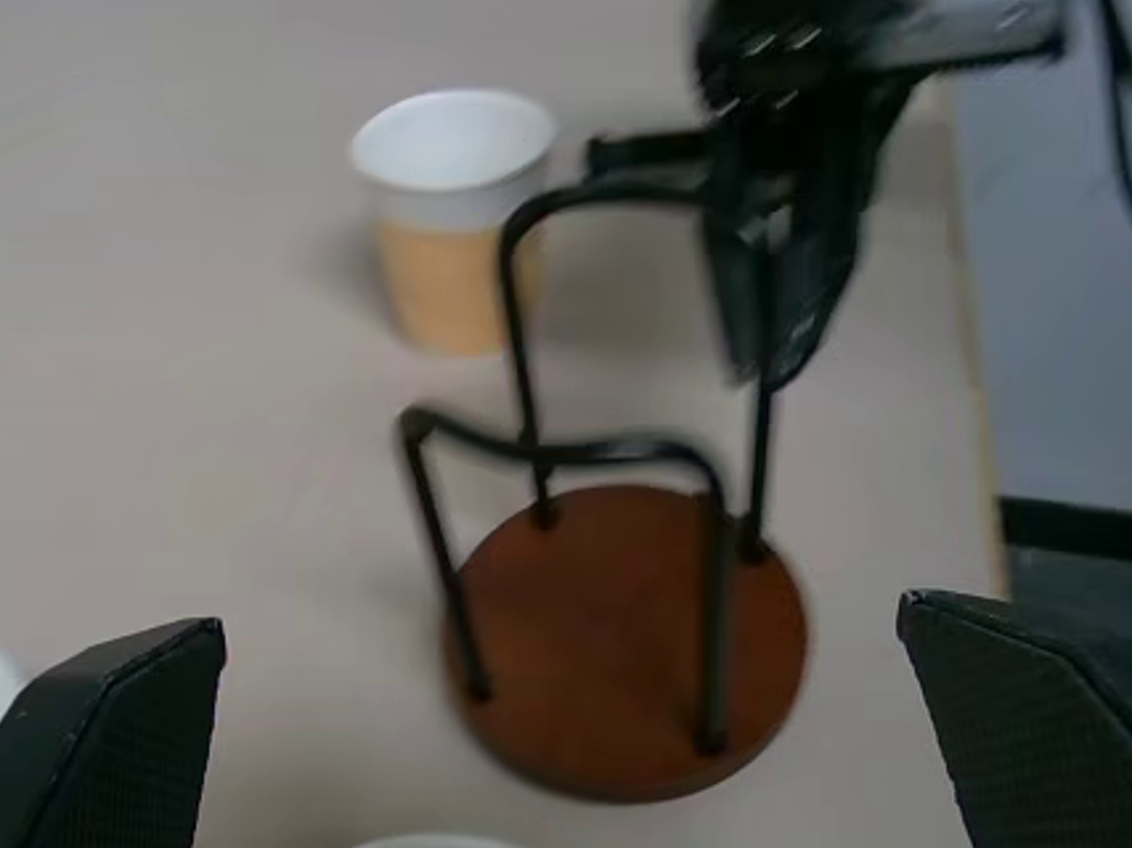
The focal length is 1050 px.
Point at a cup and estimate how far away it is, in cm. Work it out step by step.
Location: (452, 157)
Edge pixels: (406, 333), (466, 91)
Apparent span = sqrt((466 - 406)**2 + (333 - 91)**2) = 249 px
True span ~ 9.5 cm
Depth = focal length * true span / apparent span = 1050 * 9.5 / 249 = 40.1 cm
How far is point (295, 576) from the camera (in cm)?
33.1
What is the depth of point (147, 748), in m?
0.081
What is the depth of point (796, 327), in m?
0.254
